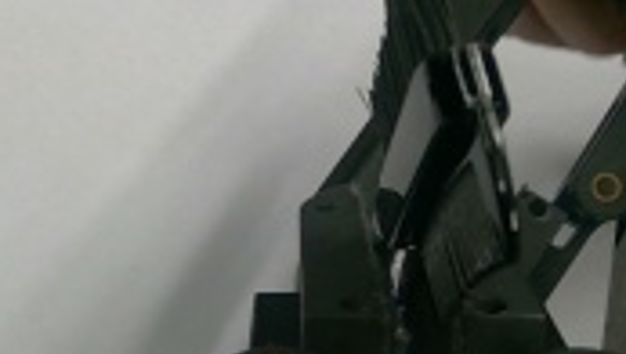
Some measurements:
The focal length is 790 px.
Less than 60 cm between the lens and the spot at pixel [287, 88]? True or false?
True.

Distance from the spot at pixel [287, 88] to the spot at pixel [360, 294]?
I'd say 24.6 cm.

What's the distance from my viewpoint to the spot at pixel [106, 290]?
That's 24.5 cm.

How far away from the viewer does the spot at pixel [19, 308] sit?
Somewhere near 23.5 cm.

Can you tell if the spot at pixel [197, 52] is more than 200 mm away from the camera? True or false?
True.

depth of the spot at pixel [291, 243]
The spot at pixel [291, 243] sits about 27.1 cm away.

